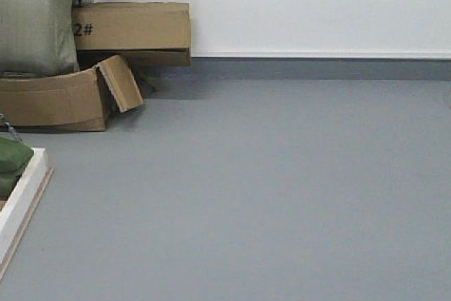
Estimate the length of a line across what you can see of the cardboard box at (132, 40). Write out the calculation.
Physical span ~ 25.3 cm
Endpoints: (132, 3), (132, 62)
Span in the image = 62 - 3 = 59 px
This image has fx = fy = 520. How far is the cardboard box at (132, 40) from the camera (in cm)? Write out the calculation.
Depth = focal length * physical span / span in the image = 520 * 25.3 / 59 = 223.0 cm
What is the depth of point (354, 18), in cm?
232.5
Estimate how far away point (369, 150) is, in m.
1.97
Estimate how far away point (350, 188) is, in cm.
176.6
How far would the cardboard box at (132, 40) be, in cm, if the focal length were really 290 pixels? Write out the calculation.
Depth = focal length * physical span / span in the image = 290 * 25.3 / 59 = 124.4 cm
